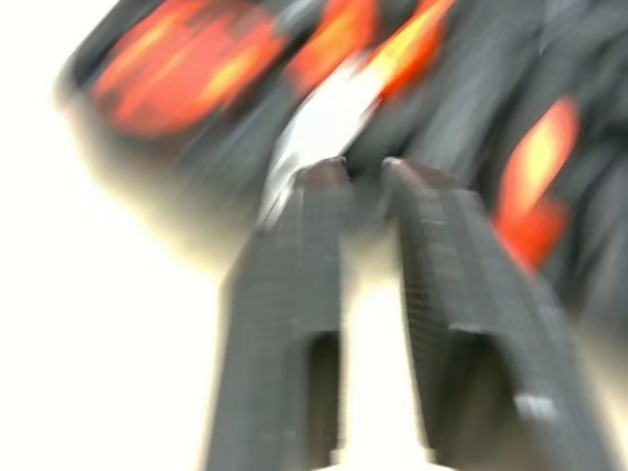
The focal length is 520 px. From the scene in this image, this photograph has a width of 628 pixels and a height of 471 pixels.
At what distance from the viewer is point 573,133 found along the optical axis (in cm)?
16.2

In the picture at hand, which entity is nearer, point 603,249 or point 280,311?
point 280,311

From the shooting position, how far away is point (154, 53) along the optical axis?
197mm

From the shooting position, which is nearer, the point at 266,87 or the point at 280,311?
the point at 280,311

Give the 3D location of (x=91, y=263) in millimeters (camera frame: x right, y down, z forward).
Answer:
(-86, 10, 205)

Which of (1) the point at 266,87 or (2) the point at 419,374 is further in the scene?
(1) the point at 266,87

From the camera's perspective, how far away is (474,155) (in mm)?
159

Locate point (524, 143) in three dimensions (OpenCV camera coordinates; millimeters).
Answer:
(67, -29, 160)

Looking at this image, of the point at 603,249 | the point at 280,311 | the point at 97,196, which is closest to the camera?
the point at 280,311

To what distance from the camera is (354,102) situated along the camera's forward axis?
0.17 meters

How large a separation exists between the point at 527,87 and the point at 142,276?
6.02 inches

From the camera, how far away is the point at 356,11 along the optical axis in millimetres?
185

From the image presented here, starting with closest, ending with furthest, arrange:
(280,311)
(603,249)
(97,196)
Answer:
(280,311) < (603,249) < (97,196)

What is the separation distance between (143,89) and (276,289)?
15.4cm

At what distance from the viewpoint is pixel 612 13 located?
0.18 metres

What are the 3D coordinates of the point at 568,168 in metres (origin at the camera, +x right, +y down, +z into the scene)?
(0.080, -0.021, 0.158)

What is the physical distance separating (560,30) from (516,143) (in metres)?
0.06

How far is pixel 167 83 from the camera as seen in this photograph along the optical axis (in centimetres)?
18.8

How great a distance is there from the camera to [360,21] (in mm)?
183

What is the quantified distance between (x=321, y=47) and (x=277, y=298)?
5.55 inches

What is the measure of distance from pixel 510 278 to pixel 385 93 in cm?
12.1

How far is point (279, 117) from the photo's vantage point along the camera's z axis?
0.18 meters

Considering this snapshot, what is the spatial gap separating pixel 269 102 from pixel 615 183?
0.12m
